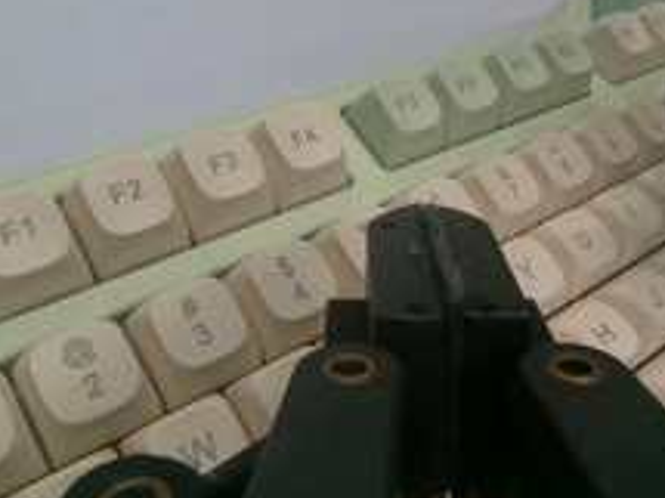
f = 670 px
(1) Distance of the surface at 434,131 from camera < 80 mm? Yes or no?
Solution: No
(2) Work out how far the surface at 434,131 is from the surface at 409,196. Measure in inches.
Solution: 0.9 in
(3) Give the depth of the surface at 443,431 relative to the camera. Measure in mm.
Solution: 77 mm
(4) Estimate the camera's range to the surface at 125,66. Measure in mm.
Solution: 196 mm
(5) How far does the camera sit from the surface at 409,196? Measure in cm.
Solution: 13.9 cm
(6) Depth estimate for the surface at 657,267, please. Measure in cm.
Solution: 15.0 cm
